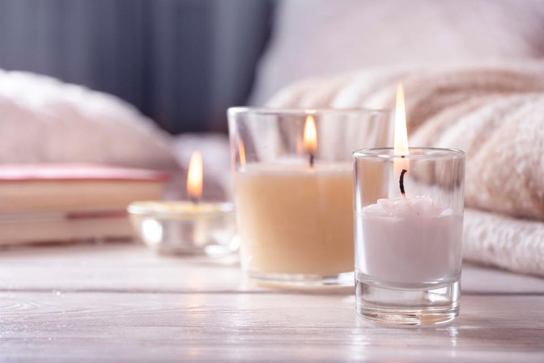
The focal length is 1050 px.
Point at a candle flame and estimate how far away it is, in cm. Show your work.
Position in the image: (400, 132)
Edges: (400, 84), (400, 173)
Size in the image = 173 − 84 = 89 px
Actual size ≈ 4.1 cm
Distance from the camera = focal length × actual size / size in the image = 1050 × 4.1 / 89 = 48.4 cm
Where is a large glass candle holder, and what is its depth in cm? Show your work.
Position in the image: (300, 191)
Edges: (289, 285), (308, 111)
Size in the image = √((308 − 289)² + (285 − 111)²) = 175 px
Actual size ≈ 9.2 cm
Distance from the camera = focal length × actual size / size in the image = 1050 × 9.2 / 175 = 55.2 cm
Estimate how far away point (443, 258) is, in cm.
47.2
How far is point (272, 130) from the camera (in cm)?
56.4
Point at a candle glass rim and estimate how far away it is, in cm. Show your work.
Position in the image: (304, 110)
Edges: (226, 110), (390, 110)
Size in the image = 390 − 226 = 164 px
Actual size ≈ 8.7 cm
Distance from the camera = focal length × actual size / size in the image = 1050 × 8.7 / 164 = 55.7 cm
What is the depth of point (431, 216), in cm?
46.8
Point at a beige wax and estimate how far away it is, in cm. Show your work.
Position in the image: (296, 218)
Edges: (236, 199), (353, 236)
Size in the image = √((353 − 236)² + (236 − 199)²) = 123 px
Actual size ≈ 6.4 cm
Distance from the camera = focal length × actual size / size in the image = 1050 × 6.4 / 123 = 54.6 cm
